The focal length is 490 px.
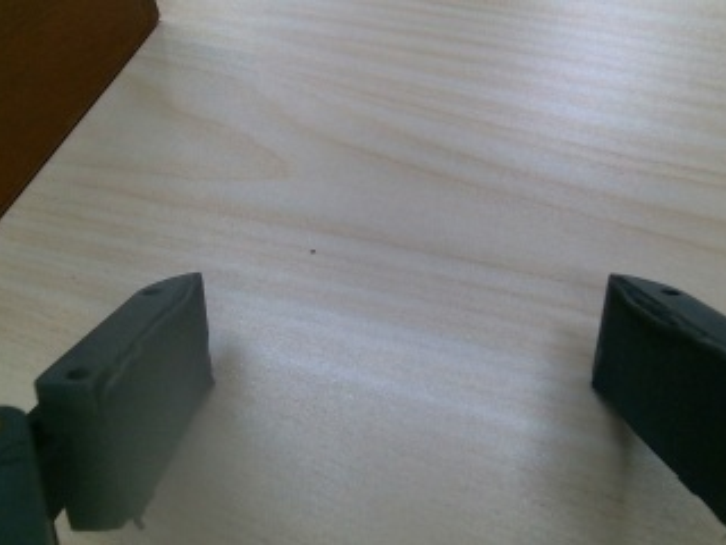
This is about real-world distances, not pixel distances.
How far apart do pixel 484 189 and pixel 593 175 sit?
2.9 cm

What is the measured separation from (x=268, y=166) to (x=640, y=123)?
0.104m

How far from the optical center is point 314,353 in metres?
0.109

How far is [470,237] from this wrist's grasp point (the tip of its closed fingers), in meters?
0.025

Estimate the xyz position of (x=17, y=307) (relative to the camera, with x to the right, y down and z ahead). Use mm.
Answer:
(-82, 8, 116)

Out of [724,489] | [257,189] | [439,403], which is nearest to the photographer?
[724,489]

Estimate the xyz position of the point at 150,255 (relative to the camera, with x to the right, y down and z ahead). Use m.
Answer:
(-0.053, -0.004, 0.122)

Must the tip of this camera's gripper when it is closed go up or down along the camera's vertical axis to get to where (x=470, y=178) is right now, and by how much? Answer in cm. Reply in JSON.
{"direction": "up", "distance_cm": 3.1}

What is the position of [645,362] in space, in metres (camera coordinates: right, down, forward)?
(0.044, 0.014, 0.078)

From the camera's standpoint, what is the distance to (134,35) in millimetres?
160

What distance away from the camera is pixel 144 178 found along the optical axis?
13.3cm

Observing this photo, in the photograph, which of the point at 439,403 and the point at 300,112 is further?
the point at 300,112

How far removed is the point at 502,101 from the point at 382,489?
110 mm

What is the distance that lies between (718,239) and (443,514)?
0.094m

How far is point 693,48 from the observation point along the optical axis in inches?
6.01

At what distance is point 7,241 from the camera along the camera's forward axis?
125 mm

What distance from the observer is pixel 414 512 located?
0.306ft

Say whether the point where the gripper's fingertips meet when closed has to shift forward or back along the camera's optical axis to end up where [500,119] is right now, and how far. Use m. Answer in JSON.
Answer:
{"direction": "forward", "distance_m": 0.027}

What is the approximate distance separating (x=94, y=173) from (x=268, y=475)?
0.311 feet

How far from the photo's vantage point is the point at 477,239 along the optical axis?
0.121m

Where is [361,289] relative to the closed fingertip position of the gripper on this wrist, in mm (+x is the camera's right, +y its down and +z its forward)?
(-8, -2, 3)

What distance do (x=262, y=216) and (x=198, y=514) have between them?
0.069m

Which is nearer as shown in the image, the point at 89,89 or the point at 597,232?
the point at 597,232

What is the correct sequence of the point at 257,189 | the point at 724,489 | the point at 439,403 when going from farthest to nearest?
the point at 257,189
the point at 439,403
the point at 724,489

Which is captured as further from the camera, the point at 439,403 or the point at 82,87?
the point at 82,87

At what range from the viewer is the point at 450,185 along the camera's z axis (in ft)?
0.423

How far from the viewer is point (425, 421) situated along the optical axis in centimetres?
10.1
